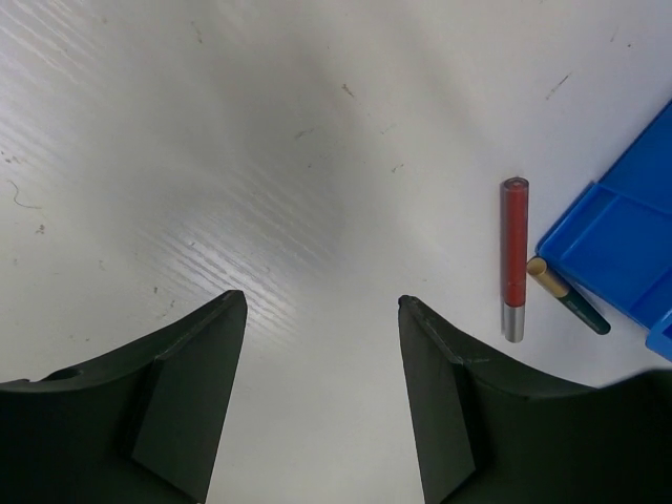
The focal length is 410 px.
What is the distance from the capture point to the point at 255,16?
14.5cm

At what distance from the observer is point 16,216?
15.5cm

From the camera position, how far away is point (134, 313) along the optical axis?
0.194 meters

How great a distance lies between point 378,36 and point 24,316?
0.190m

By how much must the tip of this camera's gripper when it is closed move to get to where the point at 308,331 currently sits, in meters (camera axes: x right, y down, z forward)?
(-0.010, 0.027, 0.088)

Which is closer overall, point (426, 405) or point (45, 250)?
point (426, 405)

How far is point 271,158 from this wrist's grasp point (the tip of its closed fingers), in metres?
0.067

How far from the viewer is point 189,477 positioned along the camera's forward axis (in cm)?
9.8

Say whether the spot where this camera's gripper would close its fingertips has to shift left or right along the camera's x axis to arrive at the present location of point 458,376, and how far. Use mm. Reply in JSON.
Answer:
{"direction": "right", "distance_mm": 29}

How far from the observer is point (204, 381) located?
0.106 meters

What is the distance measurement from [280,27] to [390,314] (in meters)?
0.166

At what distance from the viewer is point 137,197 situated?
0.166m

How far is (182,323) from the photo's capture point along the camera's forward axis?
0.109 m

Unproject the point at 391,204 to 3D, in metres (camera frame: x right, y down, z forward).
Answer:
(0.028, -0.026, 0.209)

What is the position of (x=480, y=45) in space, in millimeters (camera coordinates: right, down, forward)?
(63, -92, 179)

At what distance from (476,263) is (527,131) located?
0.081 metres

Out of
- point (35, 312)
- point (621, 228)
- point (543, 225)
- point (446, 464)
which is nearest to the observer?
point (446, 464)

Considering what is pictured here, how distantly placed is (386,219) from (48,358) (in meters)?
0.176

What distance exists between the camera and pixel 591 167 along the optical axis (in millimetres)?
242

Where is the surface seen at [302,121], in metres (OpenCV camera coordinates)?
(-0.014, -0.056, 0.171)

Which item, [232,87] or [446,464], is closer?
[446,464]

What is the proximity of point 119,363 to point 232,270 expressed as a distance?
0.118 meters

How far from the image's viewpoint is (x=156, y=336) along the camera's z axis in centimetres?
10.0

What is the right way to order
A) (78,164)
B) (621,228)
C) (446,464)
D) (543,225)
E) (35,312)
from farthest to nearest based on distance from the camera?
1. (543,225)
2. (621,228)
3. (35,312)
4. (78,164)
5. (446,464)

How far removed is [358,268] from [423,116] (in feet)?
0.276

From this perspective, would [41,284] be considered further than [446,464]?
Yes

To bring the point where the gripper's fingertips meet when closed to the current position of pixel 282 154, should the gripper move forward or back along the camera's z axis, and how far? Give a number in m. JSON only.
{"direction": "forward", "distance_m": 0.027}
